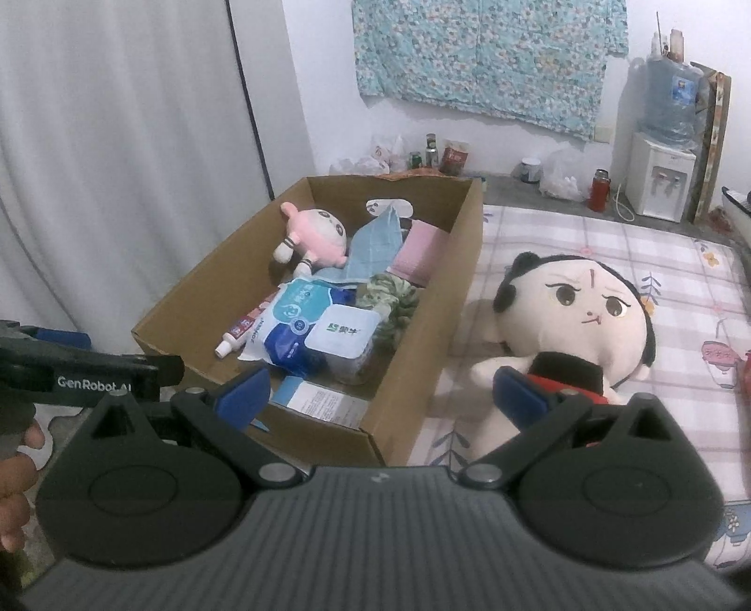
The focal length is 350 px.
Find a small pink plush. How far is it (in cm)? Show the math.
Position in the image: (317, 234)
Opposite edges: (285, 238), (346, 248)
Span in the image = √((346 - 285)² + (248 - 238)²) = 62 px
Physical span ≈ 9.2 cm
Distance from the camera = focal length × physical span / span in the image = 350 × 9.2 / 62 = 51.9 cm
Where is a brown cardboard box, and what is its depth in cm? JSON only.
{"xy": [238, 274], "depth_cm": 45.2}
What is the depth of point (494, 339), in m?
0.314
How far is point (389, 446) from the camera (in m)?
0.233
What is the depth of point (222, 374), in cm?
39.9
